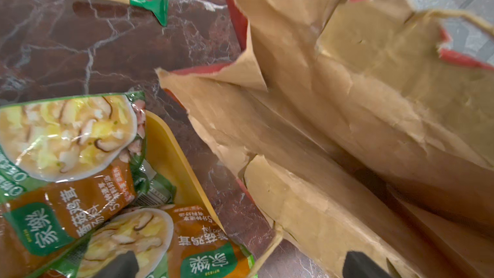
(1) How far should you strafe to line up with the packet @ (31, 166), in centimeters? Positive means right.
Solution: -16.1
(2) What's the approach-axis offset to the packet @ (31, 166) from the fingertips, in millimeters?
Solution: 81
